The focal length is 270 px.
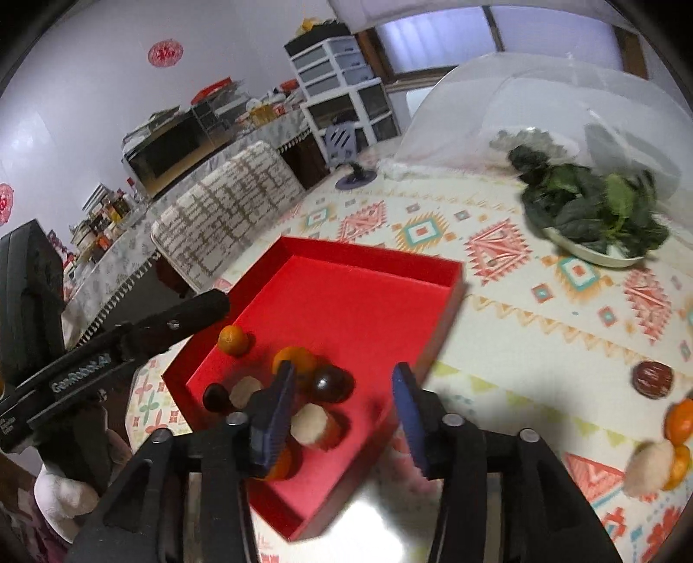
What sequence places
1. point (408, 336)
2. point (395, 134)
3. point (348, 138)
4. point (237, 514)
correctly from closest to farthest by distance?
point (237, 514)
point (408, 336)
point (348, 138)
point (395, 134)

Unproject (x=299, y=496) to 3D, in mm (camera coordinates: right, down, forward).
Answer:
(-30, 141, 150)

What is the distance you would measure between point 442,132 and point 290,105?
1.321 m

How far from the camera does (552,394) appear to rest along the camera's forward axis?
13.3 centimetres

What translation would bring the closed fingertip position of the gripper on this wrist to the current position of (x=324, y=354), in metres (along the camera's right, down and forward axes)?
(-0.017, 0.012, 0.100)

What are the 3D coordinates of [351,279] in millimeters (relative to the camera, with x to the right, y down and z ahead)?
(9, -21, 279)

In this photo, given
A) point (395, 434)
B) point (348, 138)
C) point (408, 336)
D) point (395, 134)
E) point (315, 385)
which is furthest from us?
point (395, 134)

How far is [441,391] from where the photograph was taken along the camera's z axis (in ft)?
0.564

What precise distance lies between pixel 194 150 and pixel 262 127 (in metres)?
0.379

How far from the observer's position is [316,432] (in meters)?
0.150

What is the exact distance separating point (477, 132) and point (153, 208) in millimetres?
1169

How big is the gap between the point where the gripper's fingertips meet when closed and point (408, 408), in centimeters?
4.5

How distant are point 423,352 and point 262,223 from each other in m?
0.598

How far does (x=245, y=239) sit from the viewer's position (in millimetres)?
627

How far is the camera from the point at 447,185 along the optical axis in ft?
1.126

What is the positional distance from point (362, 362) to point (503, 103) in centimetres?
43.8

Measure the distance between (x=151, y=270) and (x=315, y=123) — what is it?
1.294 m

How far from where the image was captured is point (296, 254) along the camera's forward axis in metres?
0.344

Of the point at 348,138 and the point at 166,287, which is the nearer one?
the point at 348,138

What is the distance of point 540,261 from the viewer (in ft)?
0.667

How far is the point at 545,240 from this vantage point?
216 millimetres

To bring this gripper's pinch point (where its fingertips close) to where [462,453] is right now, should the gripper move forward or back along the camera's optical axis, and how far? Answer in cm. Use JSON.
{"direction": "back", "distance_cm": 6.8}

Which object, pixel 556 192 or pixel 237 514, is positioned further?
pixel 556 192

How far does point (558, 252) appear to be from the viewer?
20.0 centimetres

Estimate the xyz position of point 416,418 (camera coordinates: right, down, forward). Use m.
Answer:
(0.025, 0.041, 0.082)

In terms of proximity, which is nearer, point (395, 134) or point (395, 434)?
point (395, 434)

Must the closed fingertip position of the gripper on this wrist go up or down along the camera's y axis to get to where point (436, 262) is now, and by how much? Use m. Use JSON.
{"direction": "up", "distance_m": 0.067}
